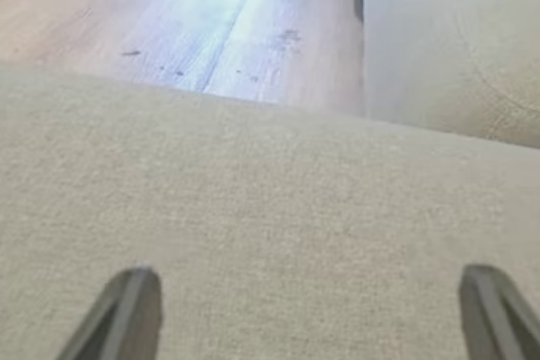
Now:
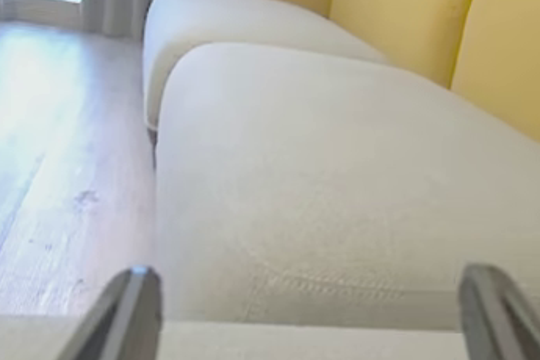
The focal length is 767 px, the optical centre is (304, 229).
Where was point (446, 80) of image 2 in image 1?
out of view
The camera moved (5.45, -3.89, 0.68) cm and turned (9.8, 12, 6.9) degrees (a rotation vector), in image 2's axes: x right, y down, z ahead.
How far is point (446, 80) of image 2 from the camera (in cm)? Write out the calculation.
In image 1: out of view, so can't triangulate
Depth by eye ≈ 176.4 cm
